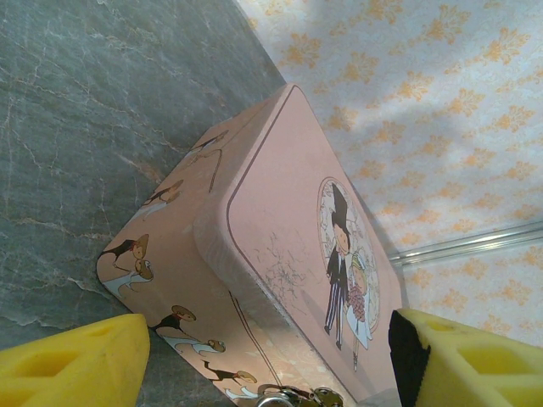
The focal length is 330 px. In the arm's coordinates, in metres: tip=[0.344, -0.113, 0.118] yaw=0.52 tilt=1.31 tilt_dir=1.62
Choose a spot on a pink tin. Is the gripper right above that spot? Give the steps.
Pink tin: at (251, 262)
Spot straight below the gripper: (56, 359)
Offset right in the image ≈ 0.019 m
Offset up in the image ≈ 0.032 m
Image right, in the arm's axes = (cos(yaw), sin(yaw)) = (cos(0.52), sin(0.52)) = (0.868, 0.497)
Image up, in the arm's axes = (-sin(yaw), cos(yaw)) = (-0.497, 0.868)
Move = offset right × image right + offset up × image up = 0.019 × (0.868, 0.497) + 0.032 × (-0.497, 0.868) = (0.001, 0.037) m
Goal = tip + move = (0.344, -0.113) + (0.001, 0.037) = (0.345, -0.076) m
Distance to move = √(0.001² + 0.037²) = 0.037 m
Lined up (within 0.02 m)? 0.037 ≥ 0.02, so no
